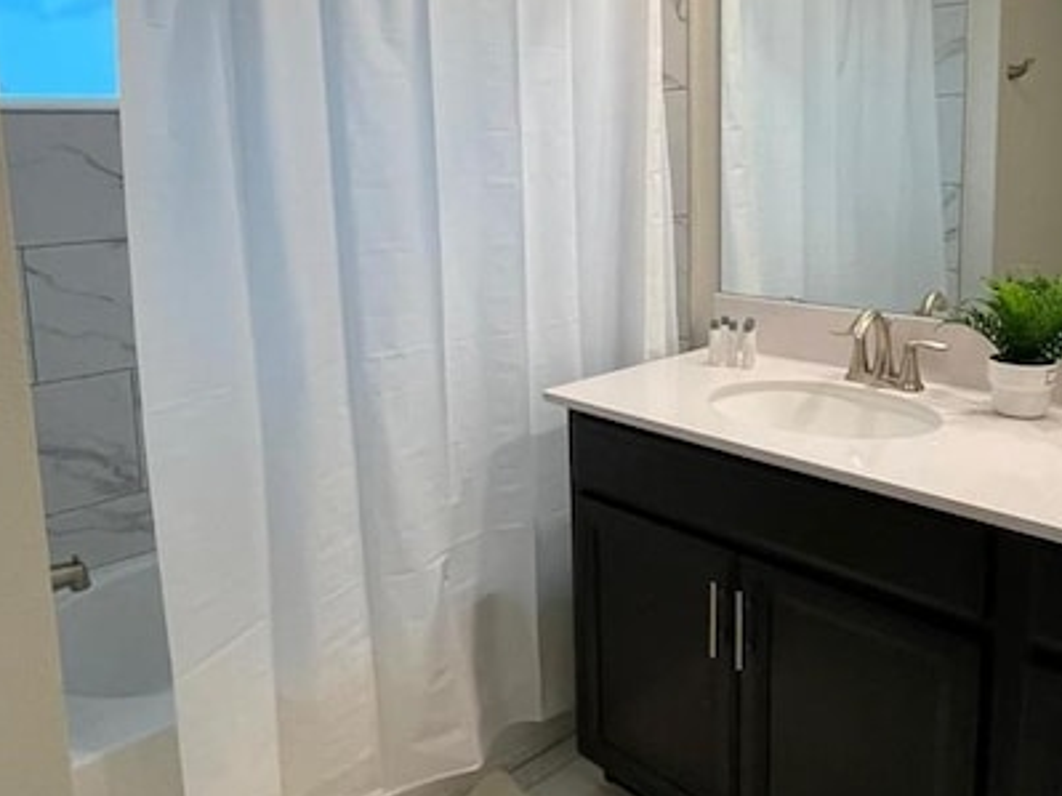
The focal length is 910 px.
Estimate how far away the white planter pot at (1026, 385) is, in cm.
156.4
